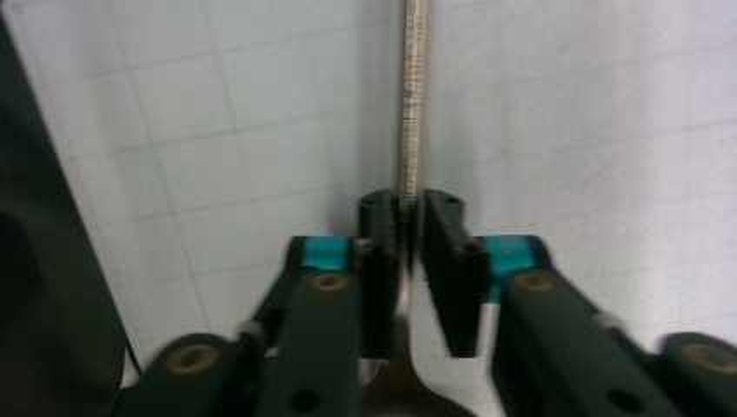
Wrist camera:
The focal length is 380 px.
Query: In three-dimensional space, how far apart are the thin metal shaft seen at (x=412, y=105) and the point at (x=353, y=33)? (in millimetres) No need to be exact. Leave out the unit.
Result: 23
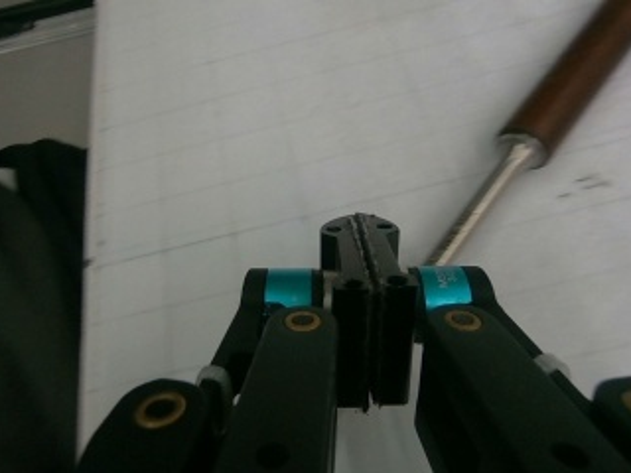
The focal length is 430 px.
Query: In three-dimensional space, how far apart are the shaft seen at (x=484, y=202) and the brown handle seen at (x=582, y=75)? (in millimetres) No need to be exact. Leave out the unit.
Result: 52
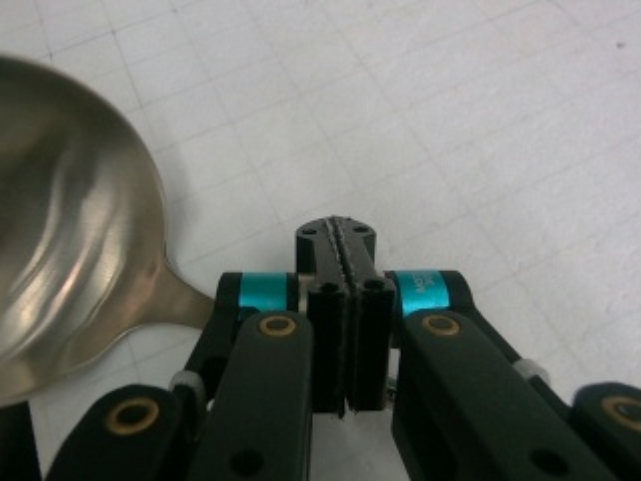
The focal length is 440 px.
Query: In three-dimensional space, how far apart are the point at (x=339, y=303) and the point at (x=533, y=259)? (in millimetres) No need to be exact. Leave out the unit.
Result: 67
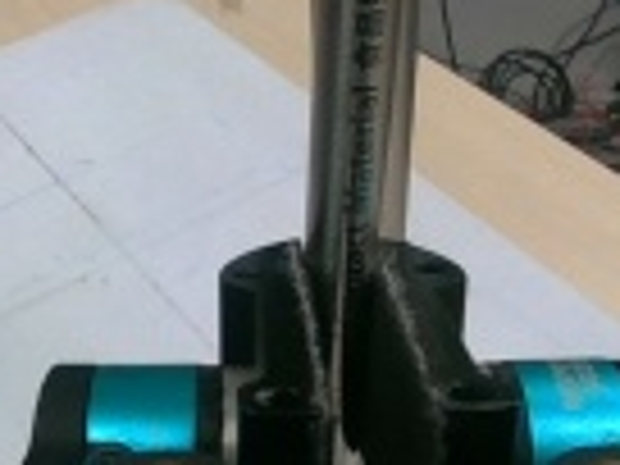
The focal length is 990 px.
Query: In three-dimensional space, how far apart are the point at (x=398, y=307) and the point at (x=202, y=75)? (in millimetres) No need to be exact. Leave out the unit.
Result: 445
